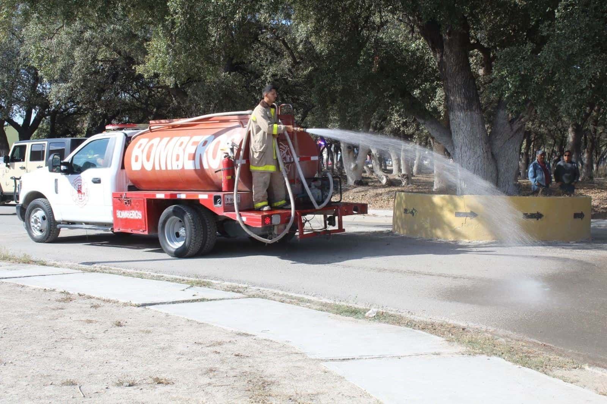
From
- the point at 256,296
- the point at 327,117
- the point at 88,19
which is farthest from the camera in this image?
the point at 327,117

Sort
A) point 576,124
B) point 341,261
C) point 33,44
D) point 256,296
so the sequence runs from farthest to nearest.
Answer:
point 576,124, point 33,44, point 341,261, point 256,296

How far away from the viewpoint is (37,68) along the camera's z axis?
24.8 metres

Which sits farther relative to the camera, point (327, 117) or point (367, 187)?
point (367, 187)

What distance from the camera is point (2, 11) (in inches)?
588

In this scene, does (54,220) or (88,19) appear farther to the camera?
(88,19)

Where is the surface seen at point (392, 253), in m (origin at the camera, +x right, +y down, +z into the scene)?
(1.50, 0.88, 10.56)

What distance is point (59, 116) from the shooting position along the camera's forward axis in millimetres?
36969

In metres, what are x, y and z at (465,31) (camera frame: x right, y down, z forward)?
(3.69, -3.89, 14.21)

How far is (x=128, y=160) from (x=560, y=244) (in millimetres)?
7876

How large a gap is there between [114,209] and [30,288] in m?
3.70

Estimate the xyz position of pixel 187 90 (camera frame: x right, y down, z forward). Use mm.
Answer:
(-4541, -4378, 24391)

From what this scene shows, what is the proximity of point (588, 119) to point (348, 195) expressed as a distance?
58.8 feet

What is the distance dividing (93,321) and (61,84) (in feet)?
70.3

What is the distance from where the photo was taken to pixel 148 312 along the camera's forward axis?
6.48 m

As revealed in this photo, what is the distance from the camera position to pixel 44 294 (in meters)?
7.33

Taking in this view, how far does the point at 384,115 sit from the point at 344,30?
5.33m

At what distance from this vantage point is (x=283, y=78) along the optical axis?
81.6 ft

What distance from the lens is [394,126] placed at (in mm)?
36344

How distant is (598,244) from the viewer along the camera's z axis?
1126 cm

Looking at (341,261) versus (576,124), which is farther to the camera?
(576,124)

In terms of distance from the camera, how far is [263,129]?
9461 mm

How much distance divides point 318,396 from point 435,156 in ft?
36.2
